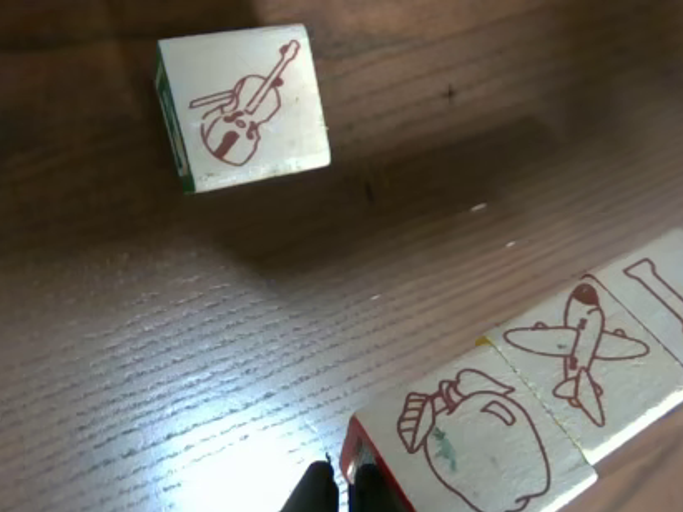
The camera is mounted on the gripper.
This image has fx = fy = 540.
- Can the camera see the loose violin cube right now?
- Yes.
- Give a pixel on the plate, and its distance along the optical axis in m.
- Not in frame.
